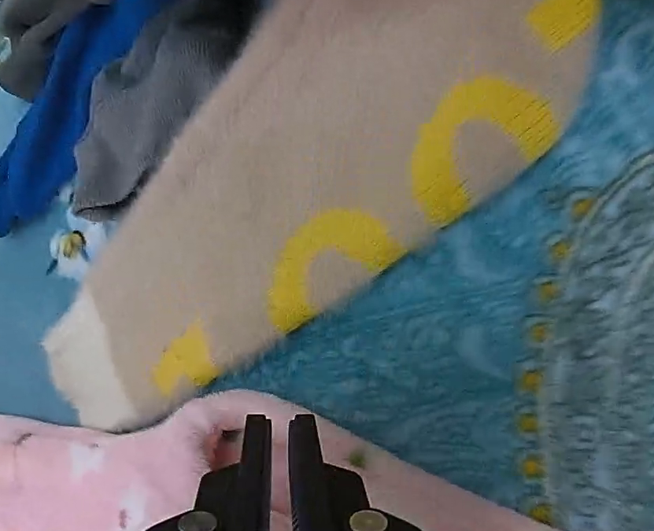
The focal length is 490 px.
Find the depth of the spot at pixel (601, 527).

about 11.6 cm

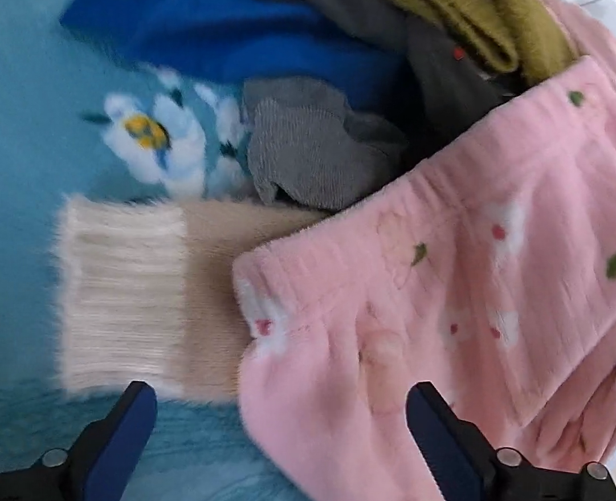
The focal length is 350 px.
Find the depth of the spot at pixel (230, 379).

about 13.2 cm

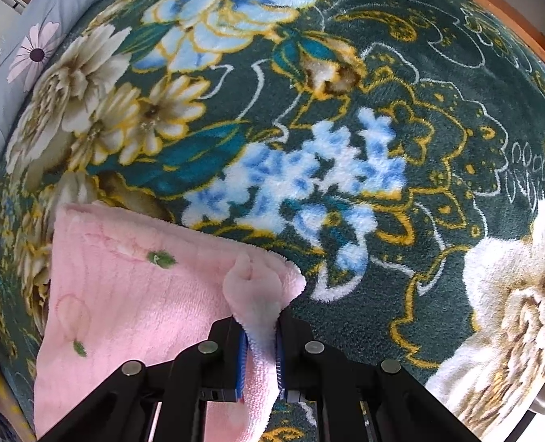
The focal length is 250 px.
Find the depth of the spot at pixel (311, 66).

about 13.9 cm

